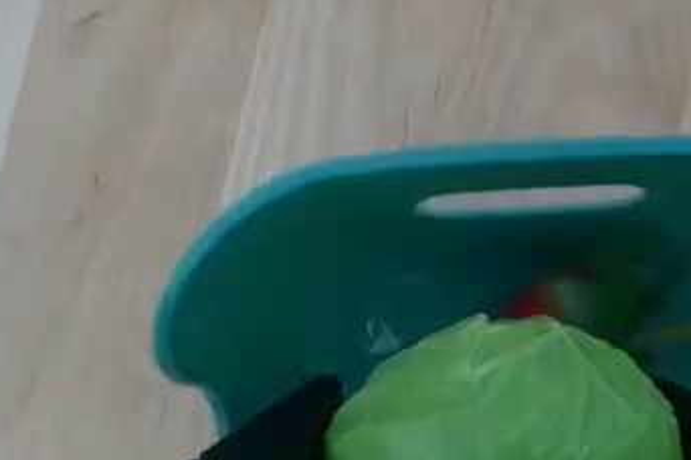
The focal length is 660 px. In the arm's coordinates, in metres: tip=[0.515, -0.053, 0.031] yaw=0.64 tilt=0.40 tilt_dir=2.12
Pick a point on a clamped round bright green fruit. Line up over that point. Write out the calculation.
Clamped round bright green fruit: at (504, 458)
Where the gripper would land: (500, 412)
Gap right in the image ≈ -0.004 m
Gap up in the image ≈ -0.001 m
Image right, in the arm's axes = (cos(yaw), sin(yaw)) = (cos(0.64), sin(0.64)) = (0.802, 0.597)
Image up, in the arm's axes = (-sin(yaw), cos(yaw)) = (-0.597, 0.802)
Move = gap right × image right + gap up × image up = -0.004 × (0.802, 0.597) + (-0.001) × (-0.597, 0.802) = (-0.003, -0.003) m
Goal = tip + move = (0.515, -0.053) + (-0.003, -0.003) = (0.512, -0.056) m
Length of the move = √((-0.003)² + (-0.003)²) = 0.004 m
Lined up to begin with (within 0.02 m)? 0.004 < 0.02, so yes
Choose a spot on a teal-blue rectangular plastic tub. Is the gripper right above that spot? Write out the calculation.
Teal-blue rectangular plastic tub: at (293, 251)
Where the gripper would land: (500, 412)
Gap right in the image ≈ -0.032 m
Gap up in the image ≈ 0.026 m
Image right, in the arm's axes = (cos(yaw), sin(yaw)) = (cos(0.64), sin(0.64)) = (0.802, 0.597)
Image up, in the arm's axes = (-sin(yaw), cos(yaw)) = (-0.597, 0.802)
Move = gap right × image right + gap up × image up = -0.032 × (0.802, 0.597) + 0.026 × (-0.597, 0.802) = (-0.041, 0.002) m
Goal = tip + move = (0.515, -0.053) + (-0.041, 0.002) = (0.474, -0.051) m
Length of the move = √((-0.041)² + 0.002²) = 0.041 m
Lined up (within 0.02 m)? 0.041 ≥ 0.02, so no
